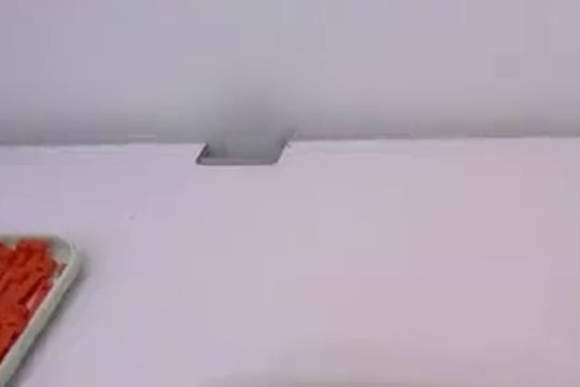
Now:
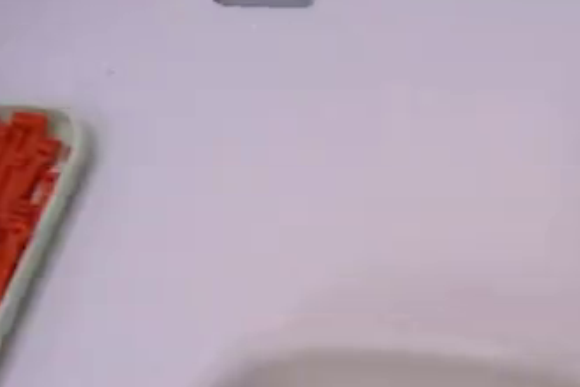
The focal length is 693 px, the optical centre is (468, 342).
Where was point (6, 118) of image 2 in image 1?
[12, 245]
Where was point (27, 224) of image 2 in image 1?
[21, 319]
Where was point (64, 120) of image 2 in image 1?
[63, 245]
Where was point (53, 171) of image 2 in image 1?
[48, 281]
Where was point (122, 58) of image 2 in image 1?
[116, 203]
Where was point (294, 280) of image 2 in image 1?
[253, 355]
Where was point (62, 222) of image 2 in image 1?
[51, 321]
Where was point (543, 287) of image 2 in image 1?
[467, 350]
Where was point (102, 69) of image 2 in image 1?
[99, 211]
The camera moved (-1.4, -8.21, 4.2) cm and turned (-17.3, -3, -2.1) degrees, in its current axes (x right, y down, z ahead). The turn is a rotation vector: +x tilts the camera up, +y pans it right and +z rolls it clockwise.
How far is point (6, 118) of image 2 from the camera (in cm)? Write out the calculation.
In image 1: (12, 245)
Lens distortion: too large to triangulate
Depth ≈ 38.5 cm
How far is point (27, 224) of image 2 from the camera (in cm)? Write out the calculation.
In image 1: (21, 319)
Lens distortion: too large to triangulate
Depth ≈ 34.3 cm
